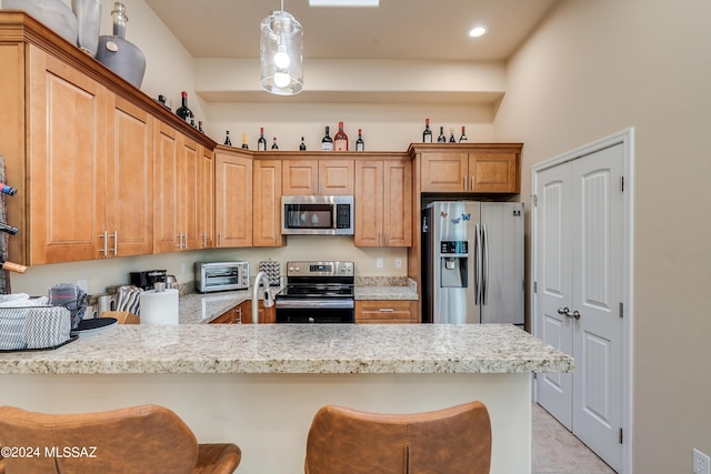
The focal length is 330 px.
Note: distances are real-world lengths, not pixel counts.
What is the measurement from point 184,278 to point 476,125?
356 centimetres

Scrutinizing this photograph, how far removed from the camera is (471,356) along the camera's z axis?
0.94 m

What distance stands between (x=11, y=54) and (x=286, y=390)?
171 centimetres

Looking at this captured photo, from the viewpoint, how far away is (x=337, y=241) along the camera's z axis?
382cm

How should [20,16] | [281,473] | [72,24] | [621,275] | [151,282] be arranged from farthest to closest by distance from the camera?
[151,282]
[621,275]
[72,24]
[20,16]
[281,473]

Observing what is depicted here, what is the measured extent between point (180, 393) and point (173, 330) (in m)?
0.26

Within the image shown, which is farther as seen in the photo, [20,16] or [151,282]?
[151,282]

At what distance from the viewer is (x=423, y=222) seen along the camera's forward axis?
11.3 ft

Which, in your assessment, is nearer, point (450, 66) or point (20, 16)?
point (20, 16)

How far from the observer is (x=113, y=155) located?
6.01 feet

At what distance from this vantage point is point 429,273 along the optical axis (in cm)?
317

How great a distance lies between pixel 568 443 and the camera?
231cm

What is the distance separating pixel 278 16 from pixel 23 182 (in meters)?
1.30

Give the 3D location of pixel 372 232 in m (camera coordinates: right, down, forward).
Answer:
(0.18, -0.05, 3.51)

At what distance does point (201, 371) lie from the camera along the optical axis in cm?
92

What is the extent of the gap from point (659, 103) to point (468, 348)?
1776 mm

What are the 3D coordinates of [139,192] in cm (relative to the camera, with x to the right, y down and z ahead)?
(-135, -28, 206)

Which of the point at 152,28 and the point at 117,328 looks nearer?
the point at 117,328

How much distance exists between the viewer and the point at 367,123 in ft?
12.6

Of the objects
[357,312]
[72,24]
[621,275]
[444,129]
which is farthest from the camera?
[444,129]

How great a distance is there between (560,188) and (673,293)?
1.13 m

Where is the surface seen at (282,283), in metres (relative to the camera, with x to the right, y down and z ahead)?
(-0.83, 0.53, 3.75)

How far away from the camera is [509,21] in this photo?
2.83m
